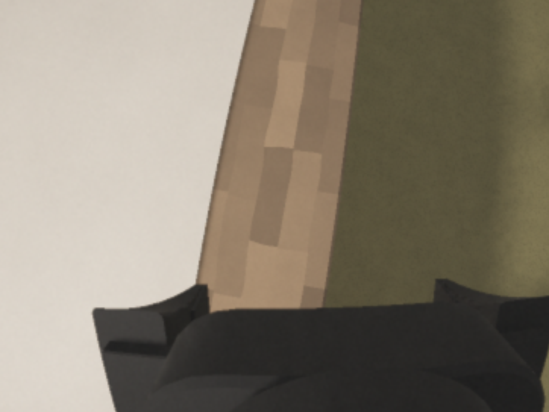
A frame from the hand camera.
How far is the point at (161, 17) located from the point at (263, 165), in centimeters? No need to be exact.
12cm
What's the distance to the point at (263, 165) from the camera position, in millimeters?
244mm
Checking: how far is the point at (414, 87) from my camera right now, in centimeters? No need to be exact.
105cm
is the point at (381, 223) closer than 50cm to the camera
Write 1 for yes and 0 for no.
0
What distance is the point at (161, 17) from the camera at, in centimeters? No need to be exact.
25cm
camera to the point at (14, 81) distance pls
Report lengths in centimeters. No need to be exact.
25cm
